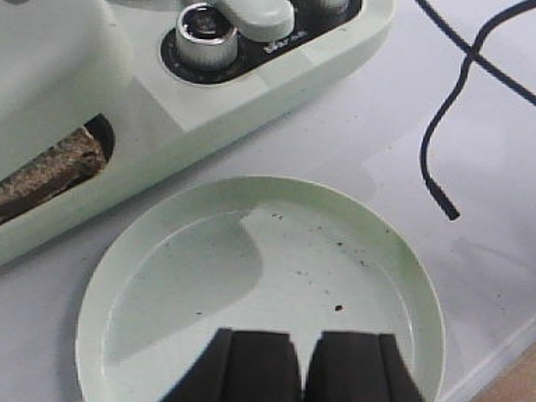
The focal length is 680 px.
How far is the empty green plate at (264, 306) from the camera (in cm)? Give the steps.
Actual size ≈ 18.2 cm
Opposite edges: (79, 321), (427, 277)
Size in pixels = sqrt((427 - 79)^2 + (321 - 277)^2) = 351 px
Distance = focal length * actual size / size in pixels = 680 * 18.2 / 351 = 35.3 cm
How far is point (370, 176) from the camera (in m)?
0.430
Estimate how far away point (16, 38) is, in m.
0.284
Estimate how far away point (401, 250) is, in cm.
38.3
